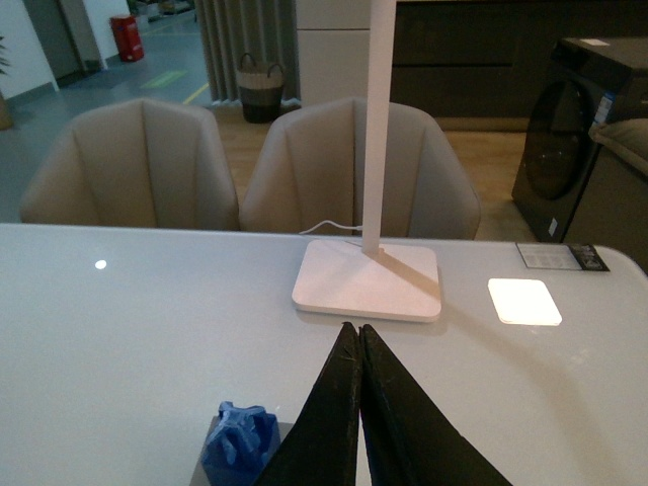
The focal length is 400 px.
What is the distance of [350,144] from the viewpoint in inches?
34.19

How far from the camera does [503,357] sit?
20.74 inches

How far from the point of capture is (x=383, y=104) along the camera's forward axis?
0.538 meters

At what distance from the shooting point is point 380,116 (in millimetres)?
545

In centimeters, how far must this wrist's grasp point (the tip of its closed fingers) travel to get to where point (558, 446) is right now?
45.1

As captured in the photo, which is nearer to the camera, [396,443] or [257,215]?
[396,443]

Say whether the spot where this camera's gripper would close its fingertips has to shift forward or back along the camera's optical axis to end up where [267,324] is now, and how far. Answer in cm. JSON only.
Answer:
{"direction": "forward", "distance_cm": 48.5}

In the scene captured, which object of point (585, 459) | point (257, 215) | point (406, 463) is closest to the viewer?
point (406, 463)

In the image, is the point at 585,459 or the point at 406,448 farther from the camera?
the point at 585,459

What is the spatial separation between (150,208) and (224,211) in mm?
227

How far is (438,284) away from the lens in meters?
0.643

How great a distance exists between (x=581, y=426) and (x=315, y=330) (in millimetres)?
338

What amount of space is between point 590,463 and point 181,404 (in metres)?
0.448

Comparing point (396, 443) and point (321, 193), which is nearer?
point (396, 443)

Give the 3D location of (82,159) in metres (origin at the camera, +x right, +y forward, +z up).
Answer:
(-0.531, 0.878, 0.194)

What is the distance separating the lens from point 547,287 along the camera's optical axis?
63.2 cm

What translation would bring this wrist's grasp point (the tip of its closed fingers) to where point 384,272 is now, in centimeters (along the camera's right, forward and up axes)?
(8.5, 52.8, -1.7)

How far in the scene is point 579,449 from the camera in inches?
16.76

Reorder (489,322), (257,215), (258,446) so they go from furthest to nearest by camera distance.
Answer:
(257,215) > (489,322) > (258,446)

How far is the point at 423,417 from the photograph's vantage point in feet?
0.225

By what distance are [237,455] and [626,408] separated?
1.493 ft

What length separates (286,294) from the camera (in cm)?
64.0

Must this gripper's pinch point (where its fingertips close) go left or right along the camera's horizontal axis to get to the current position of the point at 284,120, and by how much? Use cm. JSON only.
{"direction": "left", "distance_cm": 9.2}

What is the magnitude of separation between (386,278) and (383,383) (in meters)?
0.548

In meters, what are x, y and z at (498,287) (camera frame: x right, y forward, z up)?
(0.275, 0.634, -0.062)

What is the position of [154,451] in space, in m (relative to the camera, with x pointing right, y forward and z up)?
(-0.180, 0.424, -0.216)

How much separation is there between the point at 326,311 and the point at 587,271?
0.440m
